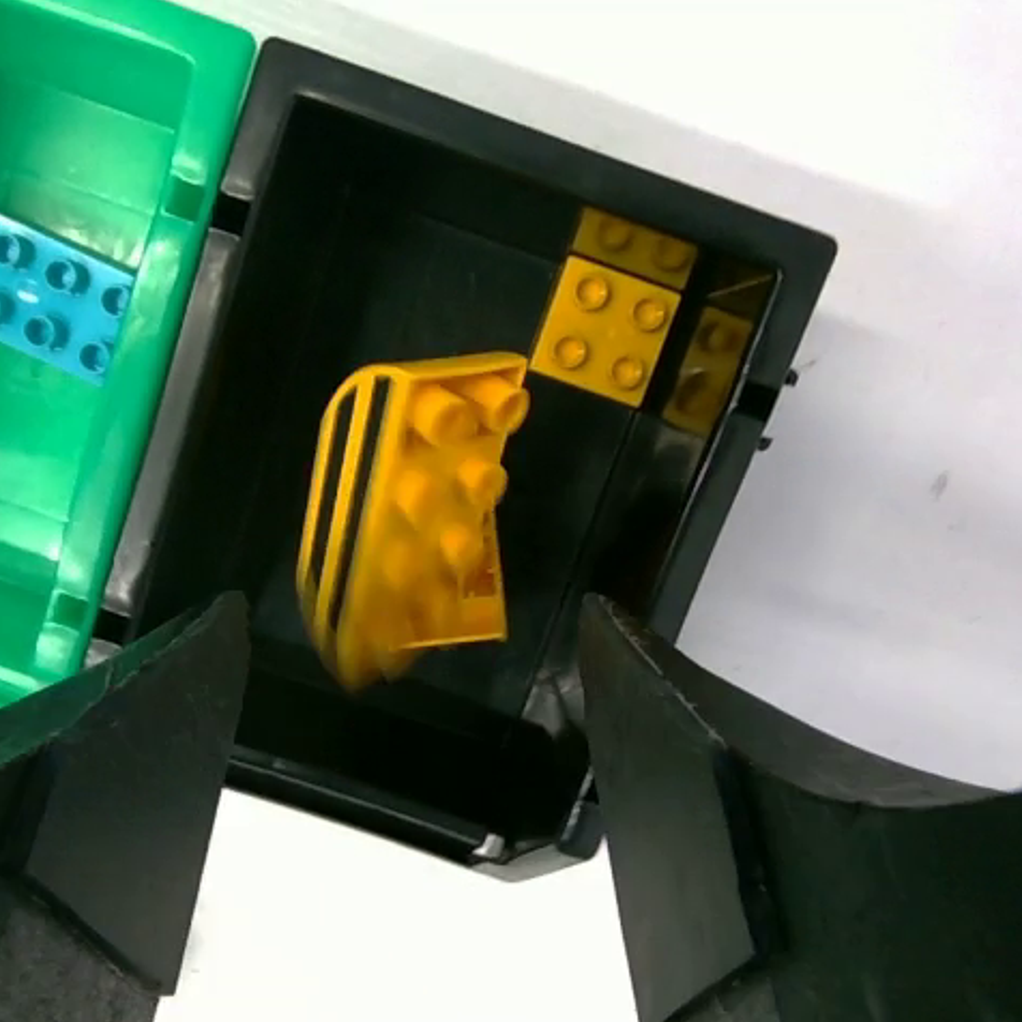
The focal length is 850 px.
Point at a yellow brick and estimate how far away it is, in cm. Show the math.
Location: (413, 492)
Edge pixels: (393, 677), (425, 361)
Span in pixels = √((425 − 393)² + (677 − 361)²) = 318 px
True span ≈ 8.0 cm
Depth = focal length × true span / span in pixels = 850 × 8.0 / 318 = 21.4 cm
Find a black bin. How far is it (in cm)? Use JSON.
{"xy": [383, 159], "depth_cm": 18.6}
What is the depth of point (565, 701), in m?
0.225
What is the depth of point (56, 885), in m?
0.079
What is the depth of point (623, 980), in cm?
27.6
